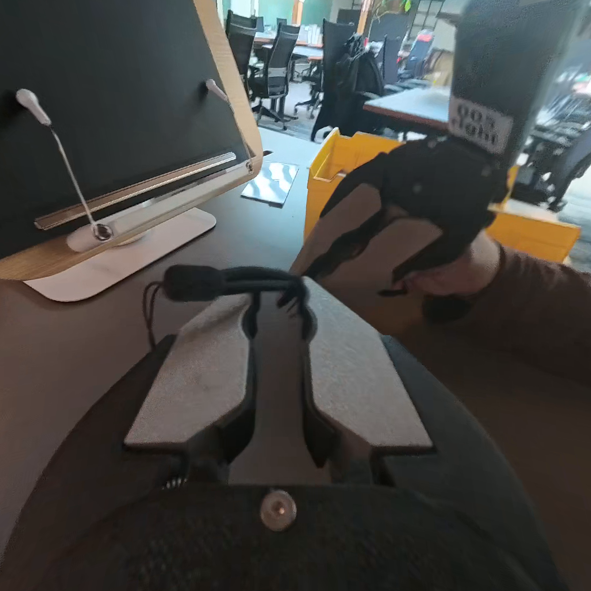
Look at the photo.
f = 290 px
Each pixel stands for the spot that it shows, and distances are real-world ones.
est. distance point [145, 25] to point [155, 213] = 0.17 m
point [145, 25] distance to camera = 0.26 m
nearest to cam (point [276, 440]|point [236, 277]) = Point [236, 277]
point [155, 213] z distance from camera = 0.24 m
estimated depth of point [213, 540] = 0.04 m
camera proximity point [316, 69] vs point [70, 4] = Point [70, 4]
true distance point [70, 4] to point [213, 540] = 0.33 m
